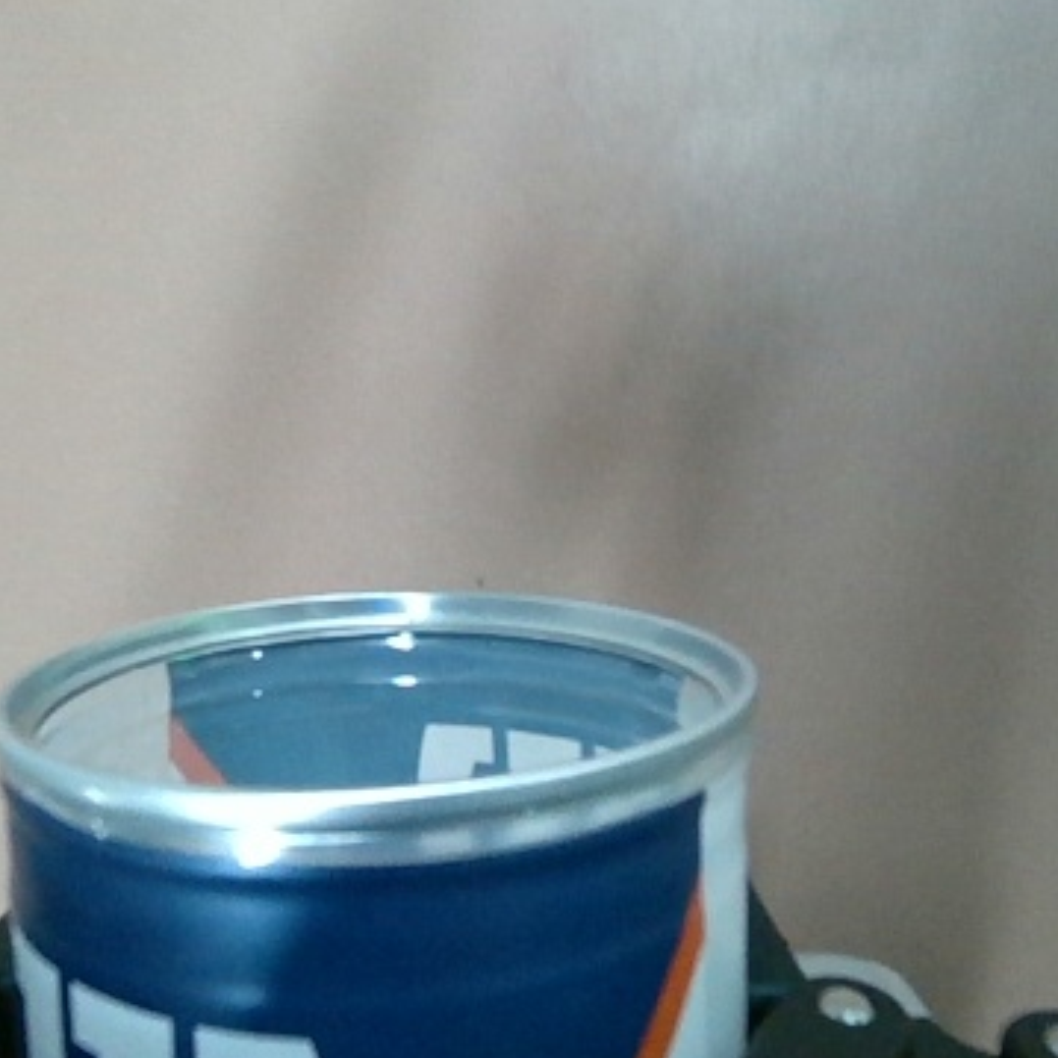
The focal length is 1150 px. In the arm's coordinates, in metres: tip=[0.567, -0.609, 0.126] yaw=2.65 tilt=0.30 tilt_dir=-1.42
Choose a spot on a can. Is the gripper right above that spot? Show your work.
Can: at (381, 870)
Where the gripper would land: (406, 910)
Offset right in the image ~ 0.017 m, after correcting for the viewing angle (in raw pixels, the point is left of the landing spot)
Offset up in the image ~ 0.019 m
Image right, in the arm's axes = (cos(yaw), sin(yaw)) = (cos(2.65), sin(2.65)) = (-0.882, 0.472)
Image up, in the arm's axes = (-sin(yaw), cos(yaw)) = (-0.472, -0.882)
Move = offset right * image right + offset up * image up = 0.017 * (-0.882, 0.472) + 0.019 * (-0.472, -0.882) = (-0.024, -0.009) m
Goal = tip + move = (0.567, -0.609) + (-0.024, -0.009) = (0.543, -0.618) m
Distance to move = sqrt((-0.024)**2 + (-0.009)**2) = 0.026 m
Lined up (within 0.02 m)? 0.026 >= 0.02, so no
